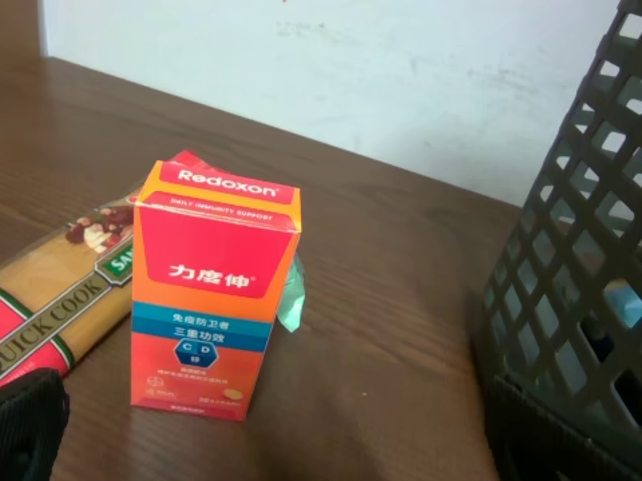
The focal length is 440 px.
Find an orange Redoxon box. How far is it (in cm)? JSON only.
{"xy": [217, 222], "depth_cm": 17.6}
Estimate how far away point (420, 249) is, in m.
0.453
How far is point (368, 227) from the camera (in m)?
0.466
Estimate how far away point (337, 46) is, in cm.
55.2
